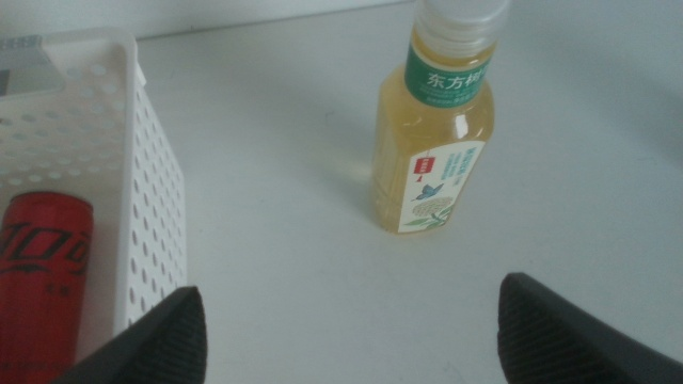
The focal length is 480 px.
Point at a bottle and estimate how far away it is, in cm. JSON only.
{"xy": [434, 110], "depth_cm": 23.8}
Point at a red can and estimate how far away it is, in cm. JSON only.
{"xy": [46, 234], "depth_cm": 29.6}
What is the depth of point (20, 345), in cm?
25.9
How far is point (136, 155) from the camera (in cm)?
24.9
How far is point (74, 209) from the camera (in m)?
0.318
